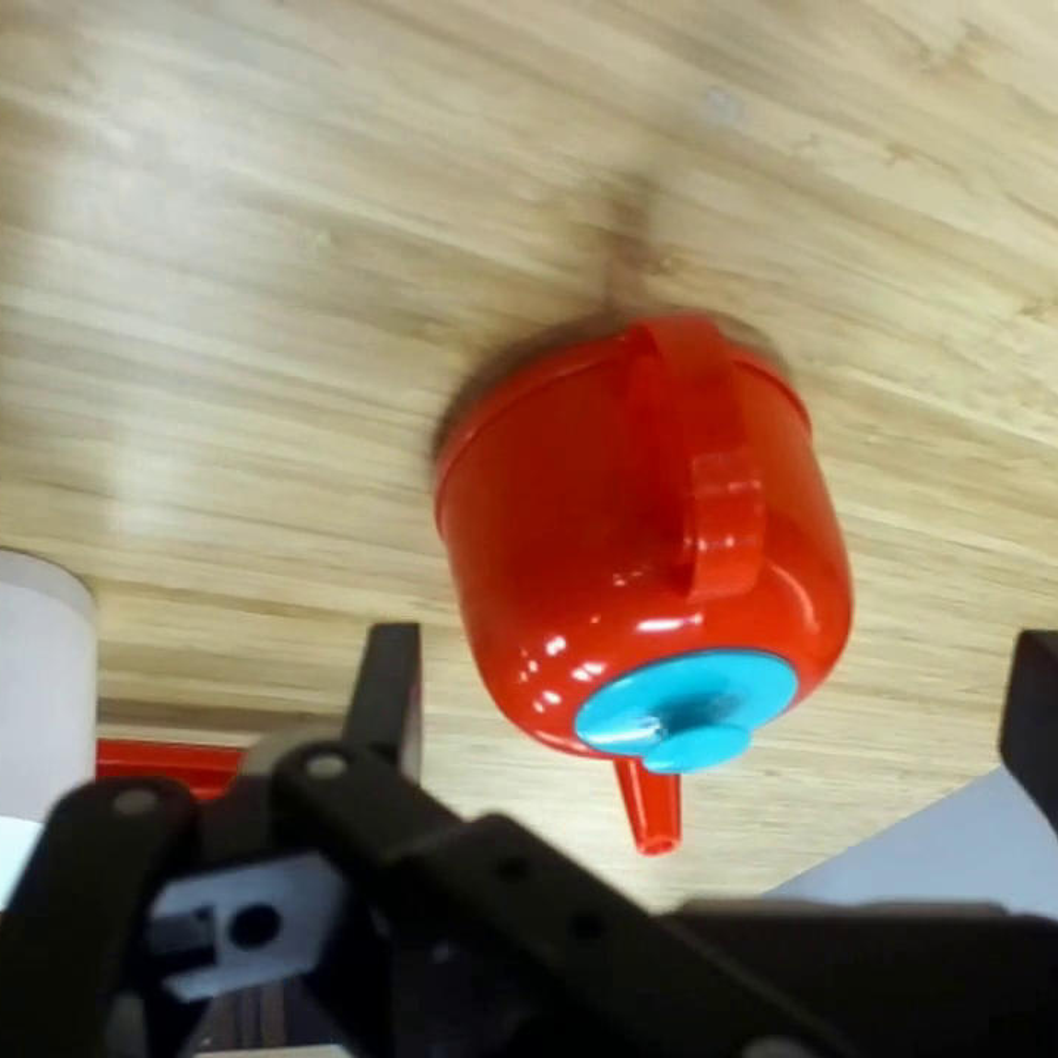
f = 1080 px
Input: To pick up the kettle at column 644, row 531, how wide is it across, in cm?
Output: roughly 9.8 centimetres
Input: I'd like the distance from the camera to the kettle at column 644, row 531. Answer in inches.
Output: About 9.7 inches from the camera.
